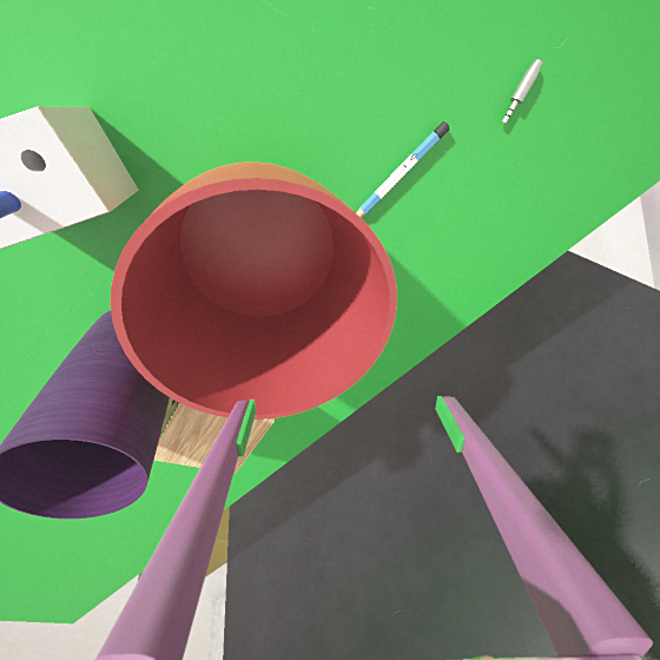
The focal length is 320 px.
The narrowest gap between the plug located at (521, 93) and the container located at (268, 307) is 13 cm.
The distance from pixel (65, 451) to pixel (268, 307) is 16 cm.
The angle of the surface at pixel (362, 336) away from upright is 1 degree.
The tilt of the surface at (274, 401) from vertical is 0 degrees.
